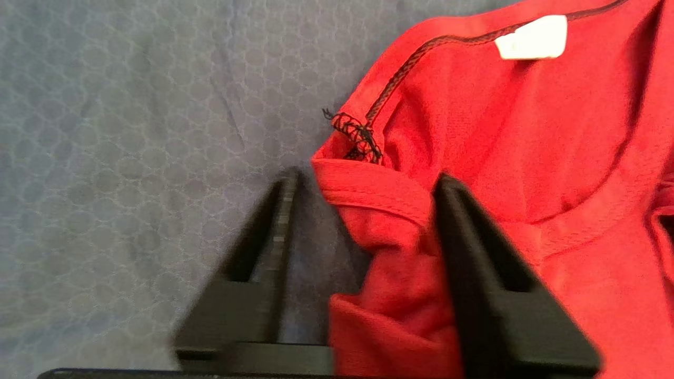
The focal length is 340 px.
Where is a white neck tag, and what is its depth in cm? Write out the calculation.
Position in the image: (537, 41)
Endpoints: (495, 40), (566, 35)
Size in pixels = sqrt((566 - 495)^2 + (40 - 35)^2) = 71 px
True size ≈ 2.3 cm
Distance = focal length * true size / size in pixels = 340 * 2.3 / 71 = 11.0 cm
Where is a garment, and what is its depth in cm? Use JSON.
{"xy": [548, 130], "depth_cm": 11.5}
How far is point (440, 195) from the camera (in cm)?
10.0
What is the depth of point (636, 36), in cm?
12.5
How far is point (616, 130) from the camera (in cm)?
12.1
